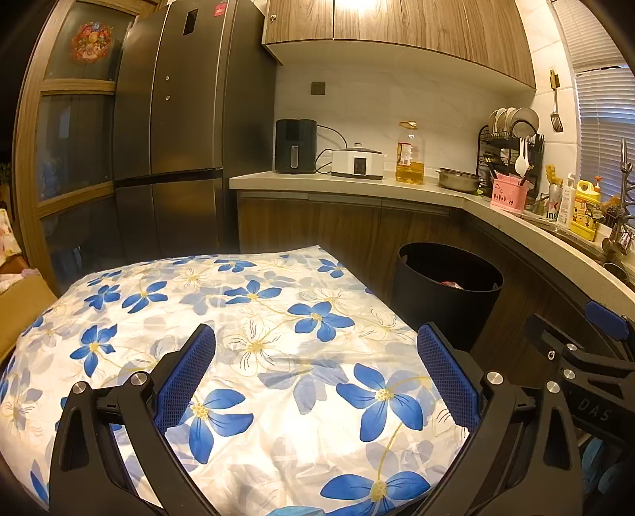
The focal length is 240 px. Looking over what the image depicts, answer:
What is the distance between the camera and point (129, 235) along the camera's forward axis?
3.368 ft

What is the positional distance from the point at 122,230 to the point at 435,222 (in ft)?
5.070

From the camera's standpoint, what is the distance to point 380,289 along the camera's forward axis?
41.85 inches

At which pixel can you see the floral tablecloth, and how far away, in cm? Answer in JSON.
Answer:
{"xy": [258, 357], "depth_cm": 28.6}

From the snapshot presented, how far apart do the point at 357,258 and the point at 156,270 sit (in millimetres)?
768

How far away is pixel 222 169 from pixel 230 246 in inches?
13.38

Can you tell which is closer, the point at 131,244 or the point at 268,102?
the point at 131,244

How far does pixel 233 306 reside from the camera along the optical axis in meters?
0.378

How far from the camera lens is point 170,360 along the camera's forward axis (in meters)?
0.077

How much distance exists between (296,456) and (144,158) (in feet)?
3.955

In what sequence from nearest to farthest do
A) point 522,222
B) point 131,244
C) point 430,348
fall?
point 430,348
point 522,222
point 131,244

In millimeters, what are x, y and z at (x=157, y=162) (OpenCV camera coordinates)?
(-692, -423, 847)

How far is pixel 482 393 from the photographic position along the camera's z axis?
0.058 metres

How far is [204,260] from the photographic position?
55.1 cm

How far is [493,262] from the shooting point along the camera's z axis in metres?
0.626

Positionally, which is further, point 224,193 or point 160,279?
point 224,193

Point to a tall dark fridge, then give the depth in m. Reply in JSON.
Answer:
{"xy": [175, 119], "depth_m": 0.764}

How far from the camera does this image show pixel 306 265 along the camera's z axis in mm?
584

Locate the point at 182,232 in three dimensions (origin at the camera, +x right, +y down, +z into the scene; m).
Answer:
(-0.582, -0.119, 0.959)
